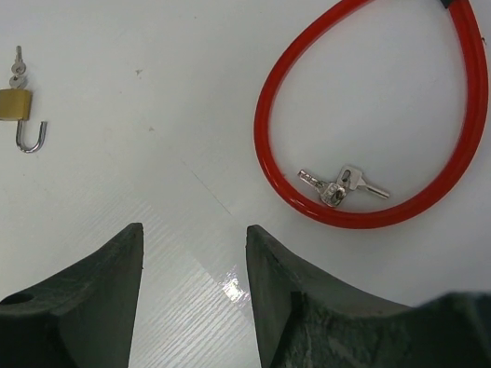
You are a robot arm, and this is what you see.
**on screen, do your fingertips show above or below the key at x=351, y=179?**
Below.

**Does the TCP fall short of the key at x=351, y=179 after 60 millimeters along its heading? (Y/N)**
Y.

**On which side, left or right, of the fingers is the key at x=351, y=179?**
Right.

